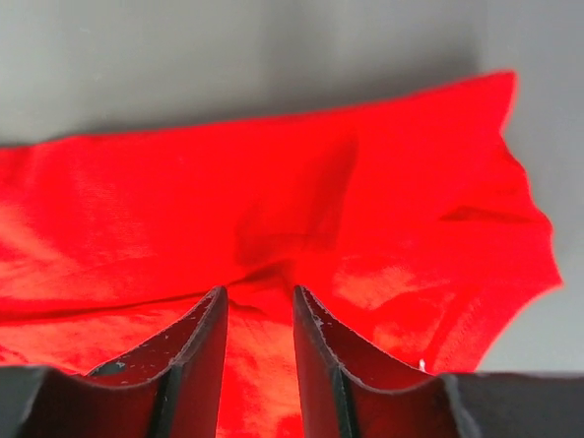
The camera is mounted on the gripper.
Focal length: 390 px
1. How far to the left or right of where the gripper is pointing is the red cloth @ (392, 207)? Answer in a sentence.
The horizontal offset in the image from the tool tip to the red cloth @ (392, 207) is 2.0 inches to the right.
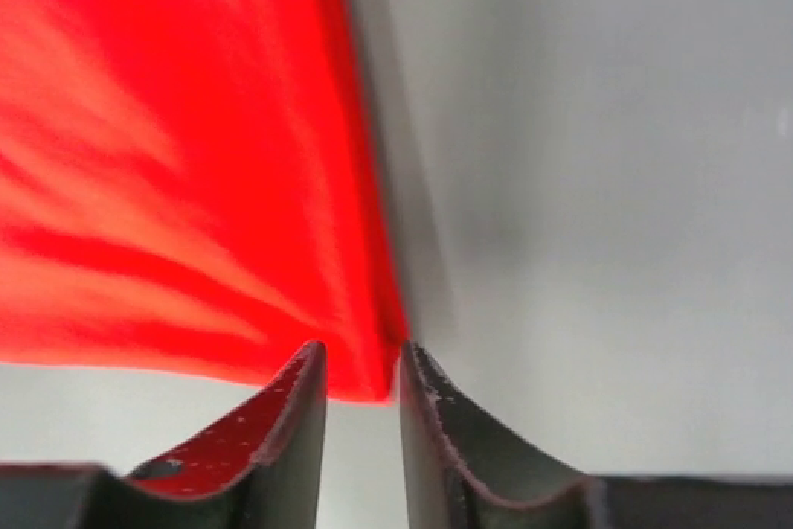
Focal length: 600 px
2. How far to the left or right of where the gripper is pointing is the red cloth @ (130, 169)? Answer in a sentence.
The horizontal offset in the image from the tool tip to the red cloth @ (130, 169) is 2.9 inches to the left.
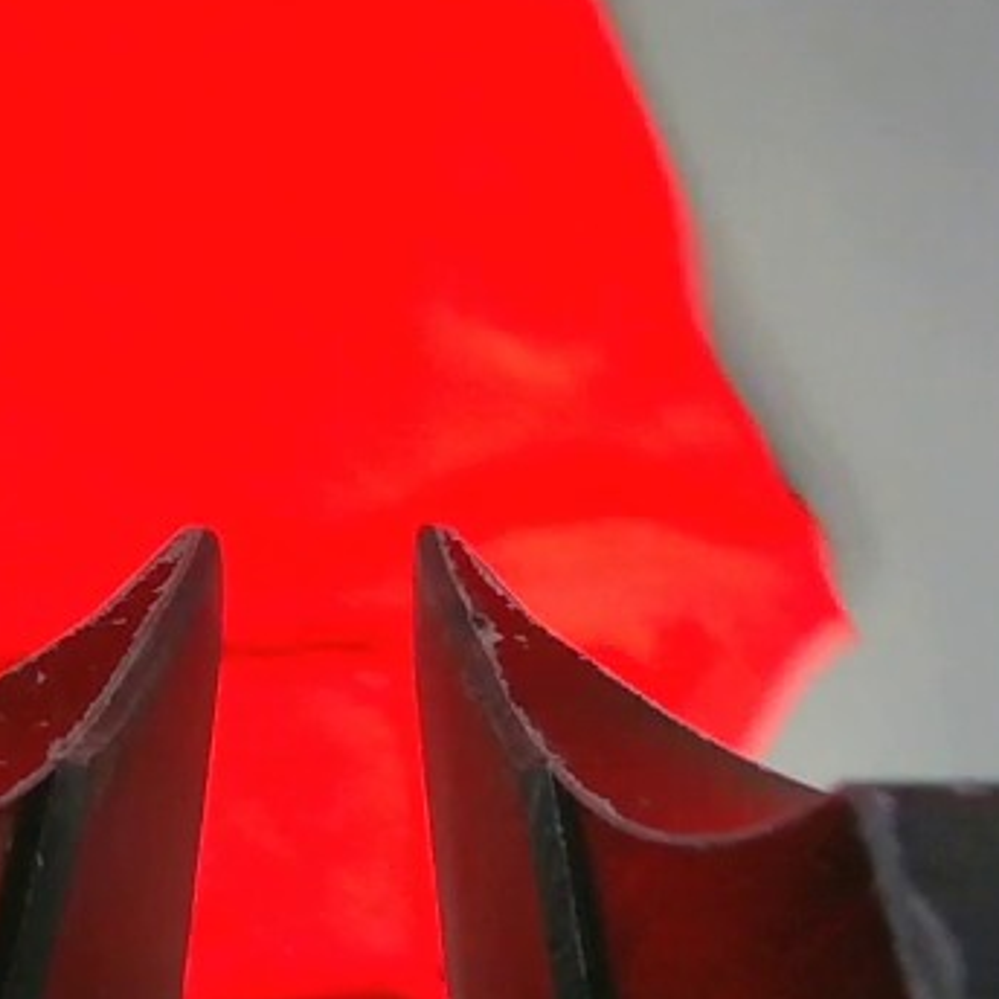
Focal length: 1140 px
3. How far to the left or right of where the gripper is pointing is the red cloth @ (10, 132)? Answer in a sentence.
The horizontal offset in the image from the tool tip to the red cloth @ (10, 132) is 2.4 inches to the left.
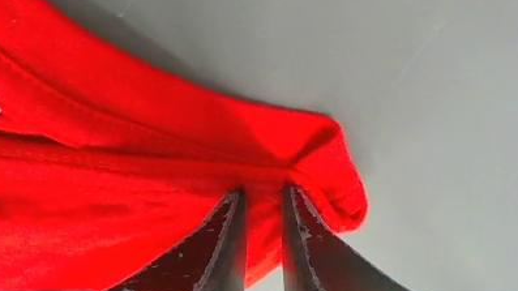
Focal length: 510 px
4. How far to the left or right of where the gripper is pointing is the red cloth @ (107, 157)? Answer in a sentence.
The horizontal offset in the image from the tool tip to the red cloth @ (107, 157) is 1.5 inches to the left.
